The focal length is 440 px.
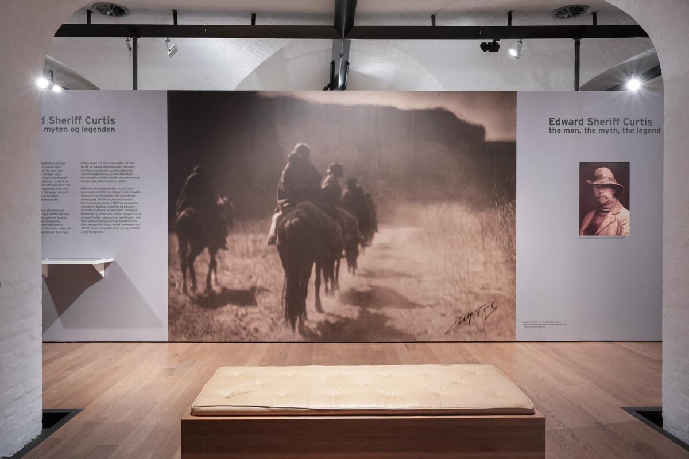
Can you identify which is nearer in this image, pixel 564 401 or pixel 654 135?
pixel 564 401

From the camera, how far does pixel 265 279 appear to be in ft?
17.1

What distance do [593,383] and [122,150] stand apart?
5.55m

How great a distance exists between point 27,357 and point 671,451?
423 centimetres

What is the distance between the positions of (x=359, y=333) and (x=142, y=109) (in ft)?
12.2

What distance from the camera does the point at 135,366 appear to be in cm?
436

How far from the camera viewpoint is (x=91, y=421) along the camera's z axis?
3.19m

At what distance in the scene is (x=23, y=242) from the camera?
2844mm

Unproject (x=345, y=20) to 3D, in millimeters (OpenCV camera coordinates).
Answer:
(9, -2284, 4777)

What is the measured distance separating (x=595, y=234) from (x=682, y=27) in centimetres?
280

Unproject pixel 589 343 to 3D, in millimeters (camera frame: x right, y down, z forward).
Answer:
(2913, 1362, 5191)

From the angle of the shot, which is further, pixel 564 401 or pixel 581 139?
pixel 581 139

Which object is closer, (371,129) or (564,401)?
(564,401)

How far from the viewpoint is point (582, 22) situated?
5.34 meters

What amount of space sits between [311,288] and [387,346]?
1.11 meters

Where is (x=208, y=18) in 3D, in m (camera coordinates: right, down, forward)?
(-1.62, -2.51, 5.18)

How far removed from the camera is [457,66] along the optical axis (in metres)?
6.63

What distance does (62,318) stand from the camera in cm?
519

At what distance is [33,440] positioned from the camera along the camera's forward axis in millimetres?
2918

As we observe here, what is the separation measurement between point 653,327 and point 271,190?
16.0 feet

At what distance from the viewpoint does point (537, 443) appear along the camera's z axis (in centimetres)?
216
